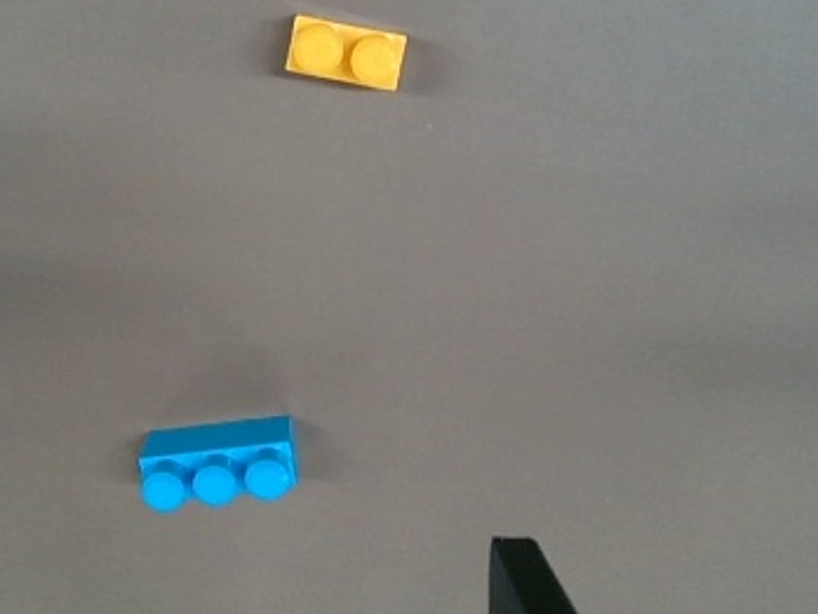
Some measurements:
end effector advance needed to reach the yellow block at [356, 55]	0.338 meters.
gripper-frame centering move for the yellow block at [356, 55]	Right 0.049 meters / up 0.118 meters.
